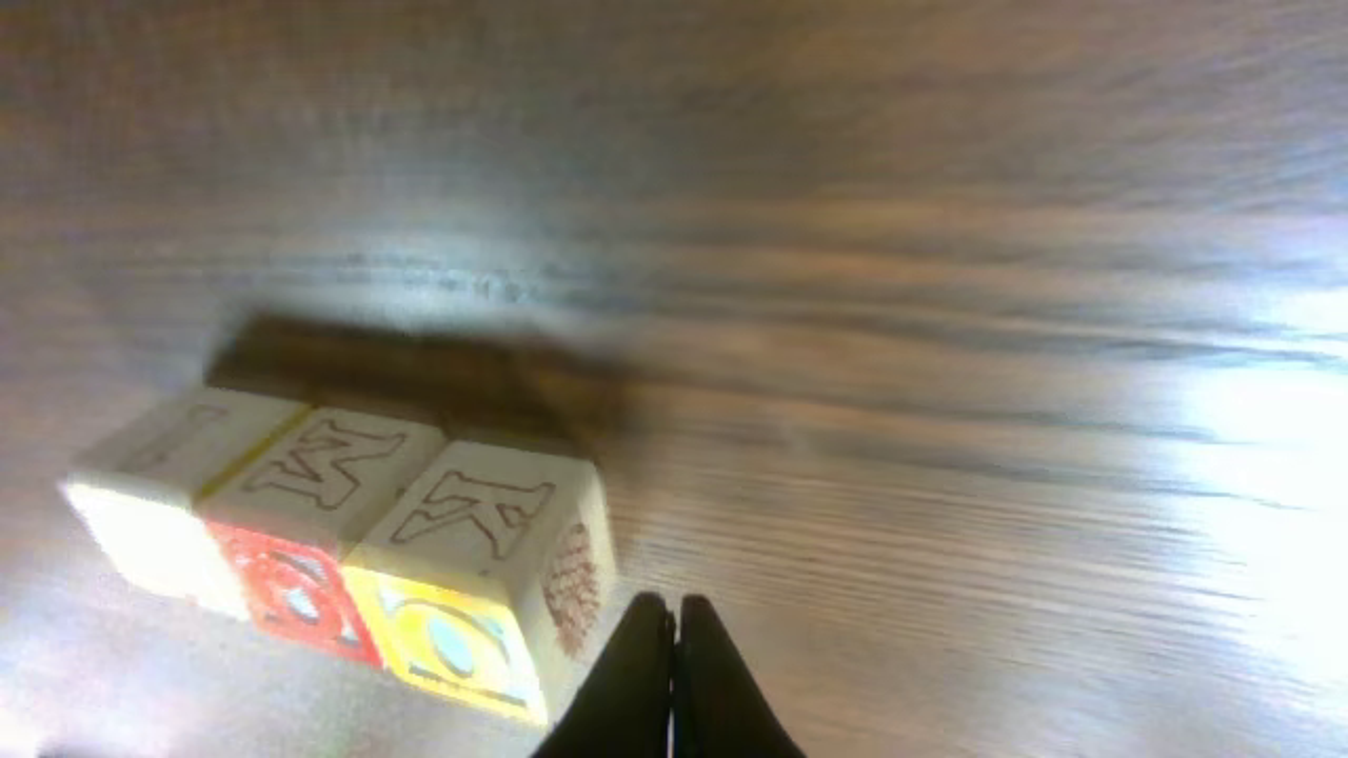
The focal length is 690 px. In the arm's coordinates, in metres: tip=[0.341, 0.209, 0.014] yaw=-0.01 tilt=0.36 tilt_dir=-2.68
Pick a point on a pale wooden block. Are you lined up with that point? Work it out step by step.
Pale wooden block: at (137, 481)
Where the gripper would land: (710, 519)
Gap right in the image ~ -0.089 m
Gap up in the image ~ 0.006 m
Image right, in the arm's axes = (cos(yaw), sin(yaw)) = (cos(-0.01), sin(-0.01)) = (1.000, -0.010)
Image up, in the arm's axes = (-sin(yaw), cos(yaw)) = (0.010, 1.000)
Move = gap right * image right + gap up * image up = -0.089 * (1.000, -0.010) + 0.006 * (0.010, 1.000) = (-0.089, 0.007) m
New position = tip + move = (0.341, 0.209) + (-0.089, 0.007) = (0.252, 0.216) m
Distance to move = sqrt((-0.089)**2 + 0.007**2) = 0.089 m
Lined up (within 0.02 m)? 0.089 >= 0.02, so no
